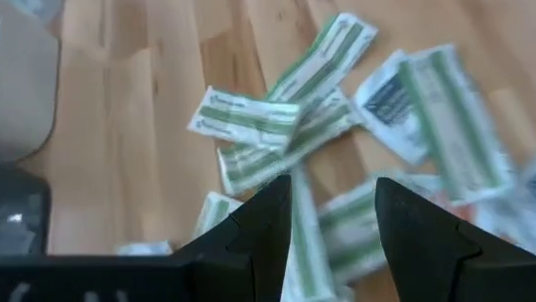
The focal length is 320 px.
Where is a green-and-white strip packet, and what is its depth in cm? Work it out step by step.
Location: (469, 153)
Edge pixels: (426, 49), (487, 198)
Apparent size = √((487 − 426)² + (198 − 49)²) = 161 px
True size ≈ 8.9 cm
Distance = focal length × true size / apparent size = 320 × 8.9 / 161 = 17.7 cm
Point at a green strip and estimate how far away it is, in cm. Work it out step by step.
Location: (466, 118)
Edge pixels: (435, 53), (496, 185)
Apparent size = √((496 − 435)² + (185 − 53)²) = 145 px
True size ≈ 8.1 cm
Distance = focal length × true size / apparent size = 320 × 8.1 / 145 = 17.9 cm
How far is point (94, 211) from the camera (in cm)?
21.8
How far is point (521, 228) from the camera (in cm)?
14.8
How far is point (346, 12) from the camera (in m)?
0.218
